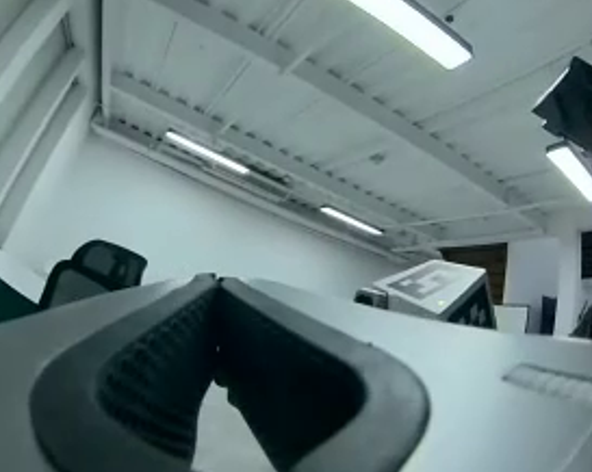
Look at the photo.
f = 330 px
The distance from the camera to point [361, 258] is 5.477 metres.
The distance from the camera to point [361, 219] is 4.929 metres.
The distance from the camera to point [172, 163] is 4.197 metres.
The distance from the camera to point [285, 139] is 3.695 metres.
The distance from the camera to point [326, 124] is 3.137 metres.
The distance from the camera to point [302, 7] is 1.738 metres.
